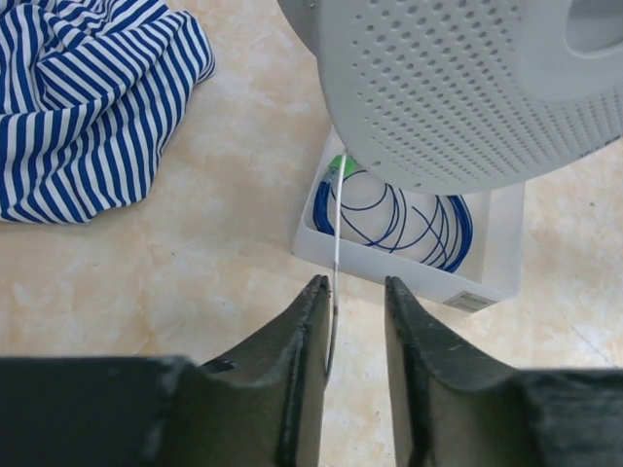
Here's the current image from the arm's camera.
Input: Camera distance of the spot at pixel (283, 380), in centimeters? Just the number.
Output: 6.6
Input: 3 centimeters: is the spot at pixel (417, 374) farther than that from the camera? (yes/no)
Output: yes
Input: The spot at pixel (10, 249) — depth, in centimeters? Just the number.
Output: 31.6
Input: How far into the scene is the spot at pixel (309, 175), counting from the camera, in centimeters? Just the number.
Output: 37.8
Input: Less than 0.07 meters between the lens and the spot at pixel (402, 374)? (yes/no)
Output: no
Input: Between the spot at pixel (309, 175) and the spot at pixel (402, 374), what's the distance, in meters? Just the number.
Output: 0.298
